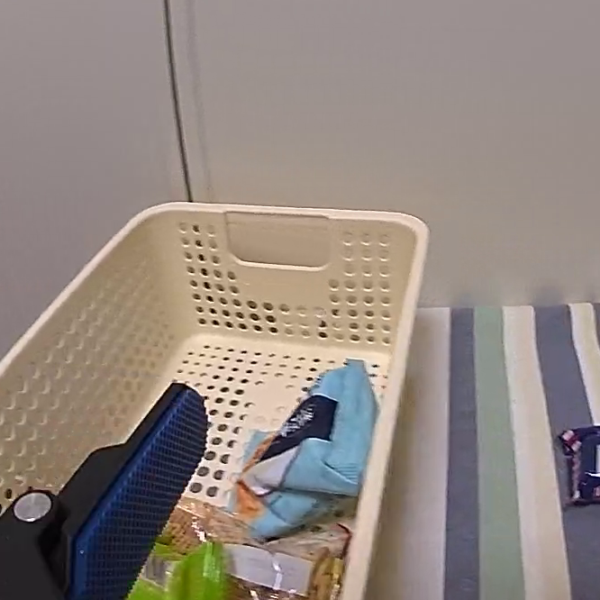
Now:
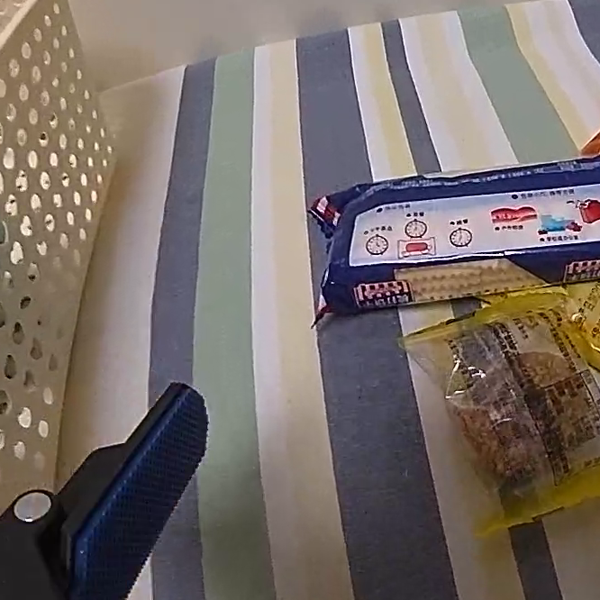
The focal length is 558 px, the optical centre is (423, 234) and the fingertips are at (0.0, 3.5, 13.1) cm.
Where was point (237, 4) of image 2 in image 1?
[490, 265]
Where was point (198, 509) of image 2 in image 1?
out of view
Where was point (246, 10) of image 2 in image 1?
[495, 271]
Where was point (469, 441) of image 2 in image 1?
out of view
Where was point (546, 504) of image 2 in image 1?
out of view
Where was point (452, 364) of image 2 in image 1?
out of view
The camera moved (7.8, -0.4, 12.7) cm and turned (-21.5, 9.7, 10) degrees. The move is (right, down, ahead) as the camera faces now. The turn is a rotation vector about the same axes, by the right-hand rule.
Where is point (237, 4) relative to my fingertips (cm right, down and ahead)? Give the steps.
Same point in image 1: (490, 265)
Lens distortion: too large to triangulate
Depth ≈ 27.4 cm
Right of the camera ≈ -10.2 cm
Down from the camera ≈ -12.6 cm
From the fingertips = (right, down, depth) - fingertips = (-10.2, -12.6, 27.4) - (0.0, 3.5, 13.1) = (-10.2, -16.1, 14.3) cm
Between the fingers? no
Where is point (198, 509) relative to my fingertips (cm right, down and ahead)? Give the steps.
Same point in image 1: out of view, so can't triangulate
Depth ≈ 14.9 cm
Right of the camera ≈ -7.1 cm
Down from the camera ≈ 8.6 cm
From the fingertips = (right, down, depth) - fingertips = (-7.1, 8.6, 14.9) - (0.0, 3.5, 13.1) = (-7.1, 5.1, 1.8) cm
Between the fingers? no
